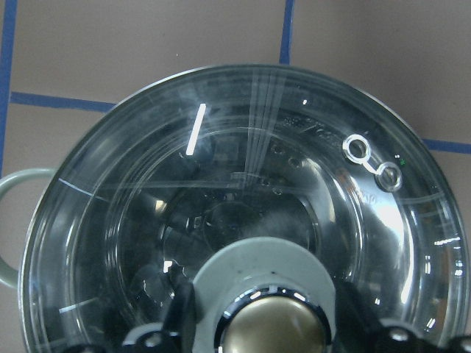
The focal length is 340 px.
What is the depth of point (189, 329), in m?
0.13
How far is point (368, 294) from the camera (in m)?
0.22
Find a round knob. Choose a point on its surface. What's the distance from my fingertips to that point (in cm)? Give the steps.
Where the fingertips would meet: at (263, 299), depth ≈ 16.0 cm
Round knob: at (272, 334), depth ≈ 12.5 cm
Forward = object depth − fingertip depth = 12.5 − 16.0 = -3.5 cm
Right of the fingertips ≈ 0.1 cm
Down from the fingertips ≈ 0.0 cm
Straight-line distance = √(forward² + right² + down²) = √((-3.5)² + 0.1² + 0.0²) = 3.5 cm
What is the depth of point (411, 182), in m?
0.19
